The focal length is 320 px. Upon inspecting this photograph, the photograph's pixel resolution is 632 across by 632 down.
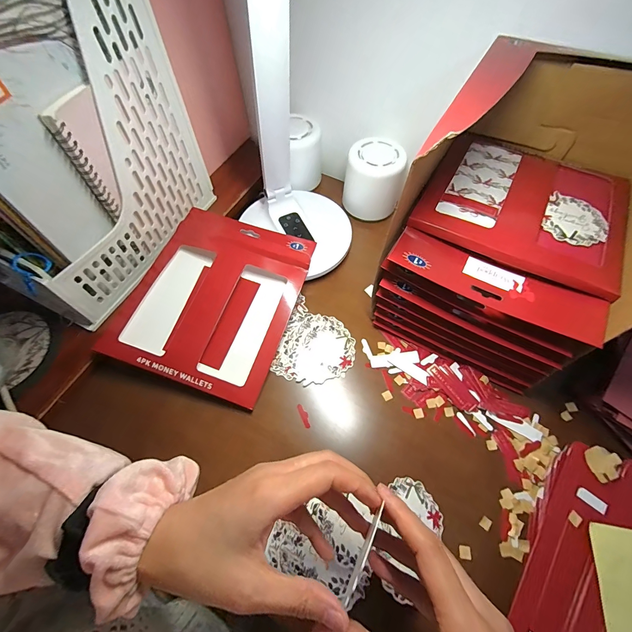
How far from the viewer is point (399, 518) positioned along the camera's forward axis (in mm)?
200

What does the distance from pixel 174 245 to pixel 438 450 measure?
41.1 cm

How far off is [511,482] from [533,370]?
0.12 meters

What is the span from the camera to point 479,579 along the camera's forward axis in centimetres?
29.4

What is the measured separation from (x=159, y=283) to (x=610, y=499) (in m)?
0.54

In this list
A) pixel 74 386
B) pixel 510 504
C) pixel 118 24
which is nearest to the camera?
pixel 118 24

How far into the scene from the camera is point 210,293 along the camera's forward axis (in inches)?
15.53

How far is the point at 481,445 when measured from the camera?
13.81 inches

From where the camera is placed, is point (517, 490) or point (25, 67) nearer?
point (25, 67)

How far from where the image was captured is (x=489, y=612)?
172 millimetres

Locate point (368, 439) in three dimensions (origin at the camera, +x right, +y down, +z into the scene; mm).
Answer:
(58, 137, 353)

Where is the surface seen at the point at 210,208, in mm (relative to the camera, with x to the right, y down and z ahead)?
(-164, -167, 494)

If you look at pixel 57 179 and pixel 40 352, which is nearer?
pixel 57 179

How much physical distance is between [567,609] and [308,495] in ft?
0.87

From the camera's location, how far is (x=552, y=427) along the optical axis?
0.36 meters

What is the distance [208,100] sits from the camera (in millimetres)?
477

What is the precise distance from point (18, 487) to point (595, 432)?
0.51 m

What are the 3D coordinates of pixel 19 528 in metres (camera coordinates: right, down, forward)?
(-0.169, 0.121, 0.181)

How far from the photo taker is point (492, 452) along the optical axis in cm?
34.7

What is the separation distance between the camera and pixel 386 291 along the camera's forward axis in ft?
1.19

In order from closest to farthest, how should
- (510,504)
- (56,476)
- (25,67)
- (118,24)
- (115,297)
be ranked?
(56,476) → (25,67) → (118,24) → (510,504) → (115,297)

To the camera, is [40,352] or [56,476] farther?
[40,352]

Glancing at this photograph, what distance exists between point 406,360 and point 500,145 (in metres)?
0.29
